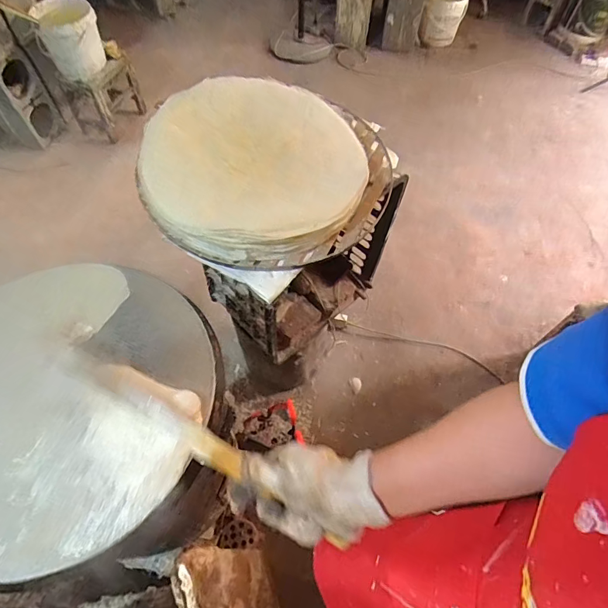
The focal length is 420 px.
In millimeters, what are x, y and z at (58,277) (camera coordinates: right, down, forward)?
(-350, -37, 599)

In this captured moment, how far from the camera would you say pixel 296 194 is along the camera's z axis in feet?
2.290

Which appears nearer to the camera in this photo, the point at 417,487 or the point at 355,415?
the point at 417,487

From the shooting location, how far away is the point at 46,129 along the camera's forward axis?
7.027ft

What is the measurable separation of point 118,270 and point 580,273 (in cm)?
191.2

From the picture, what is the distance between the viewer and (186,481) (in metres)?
0.469

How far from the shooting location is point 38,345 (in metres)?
0.525

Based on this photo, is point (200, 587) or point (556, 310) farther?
point (556, 310)

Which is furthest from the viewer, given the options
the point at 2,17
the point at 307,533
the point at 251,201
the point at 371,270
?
the point at 2,17

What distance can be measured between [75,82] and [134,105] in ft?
1.083

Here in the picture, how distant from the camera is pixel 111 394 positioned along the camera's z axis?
0.495 m

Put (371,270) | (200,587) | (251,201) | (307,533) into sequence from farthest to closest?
(371,270)
(251,201)
(200,587)
(307,533)

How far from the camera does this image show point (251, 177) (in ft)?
2.375

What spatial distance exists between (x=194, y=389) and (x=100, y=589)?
0.627 metres

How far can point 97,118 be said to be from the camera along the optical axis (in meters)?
2.071

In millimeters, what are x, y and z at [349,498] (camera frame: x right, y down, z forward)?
(41, 175, 377)

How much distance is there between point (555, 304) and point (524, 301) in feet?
0.411

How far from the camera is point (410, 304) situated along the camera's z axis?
166.6 cm

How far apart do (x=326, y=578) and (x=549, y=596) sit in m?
0.489

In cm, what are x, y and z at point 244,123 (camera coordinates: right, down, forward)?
(-11.1, -33.7, 78.3)

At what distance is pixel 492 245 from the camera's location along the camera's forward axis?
189.1 cm

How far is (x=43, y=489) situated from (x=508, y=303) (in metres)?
1.728

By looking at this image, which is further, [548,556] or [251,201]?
[251,201]
